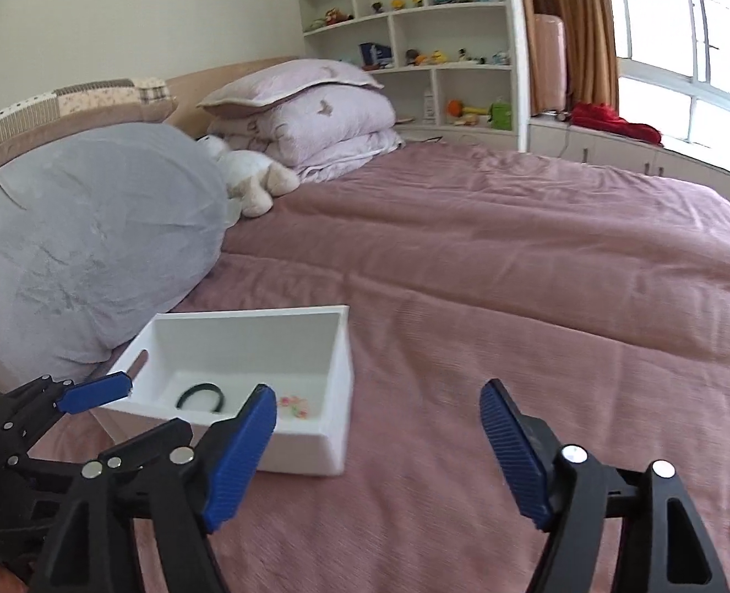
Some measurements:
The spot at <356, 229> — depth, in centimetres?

I'd say 69.4 centimetres.

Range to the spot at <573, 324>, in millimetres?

About 403 millimetres from the camera.

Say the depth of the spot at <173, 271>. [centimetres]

54.5 centimetres.

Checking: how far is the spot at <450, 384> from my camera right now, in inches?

Close to 14.8 inches.

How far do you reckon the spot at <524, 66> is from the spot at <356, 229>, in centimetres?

Roughly 132.1 centimetres.

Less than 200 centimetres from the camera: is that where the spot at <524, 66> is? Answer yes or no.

yes

